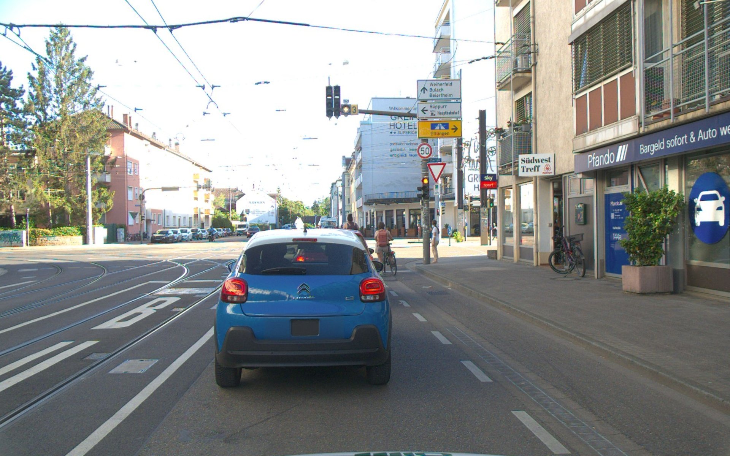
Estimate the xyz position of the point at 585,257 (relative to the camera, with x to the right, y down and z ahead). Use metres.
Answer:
(5.24, 0.78, 15.02)

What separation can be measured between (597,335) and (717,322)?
1825 mm

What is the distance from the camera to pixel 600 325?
856cm

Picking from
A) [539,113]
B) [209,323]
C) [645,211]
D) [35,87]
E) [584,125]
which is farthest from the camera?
[35,87]

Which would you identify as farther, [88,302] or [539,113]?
[539,113]

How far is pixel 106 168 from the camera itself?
68.4 m

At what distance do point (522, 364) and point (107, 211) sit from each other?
2709 inches

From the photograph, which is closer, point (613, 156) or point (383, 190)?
point (613, 156)

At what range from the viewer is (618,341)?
7482 millimetres

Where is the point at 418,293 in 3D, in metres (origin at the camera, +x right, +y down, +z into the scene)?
(1.15, 1.57, 14.69)

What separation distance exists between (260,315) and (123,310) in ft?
22.7

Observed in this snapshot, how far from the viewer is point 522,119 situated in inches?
831

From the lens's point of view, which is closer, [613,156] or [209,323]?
[209,323]

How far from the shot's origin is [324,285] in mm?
5636

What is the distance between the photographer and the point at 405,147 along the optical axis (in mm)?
74362

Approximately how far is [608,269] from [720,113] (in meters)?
5.66

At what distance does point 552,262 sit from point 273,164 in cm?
2704

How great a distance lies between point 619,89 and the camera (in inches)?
495

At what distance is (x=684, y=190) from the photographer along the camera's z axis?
37.7ft

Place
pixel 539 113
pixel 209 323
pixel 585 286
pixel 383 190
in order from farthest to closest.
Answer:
pixel 383 190 → pixel 539 113 → pixel 585 286 → pixel 209 323

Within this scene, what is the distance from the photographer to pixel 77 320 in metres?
10.3

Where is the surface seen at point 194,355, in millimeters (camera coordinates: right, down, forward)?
(-2105, 1494, 7335)

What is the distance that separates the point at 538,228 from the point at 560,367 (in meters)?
12.8
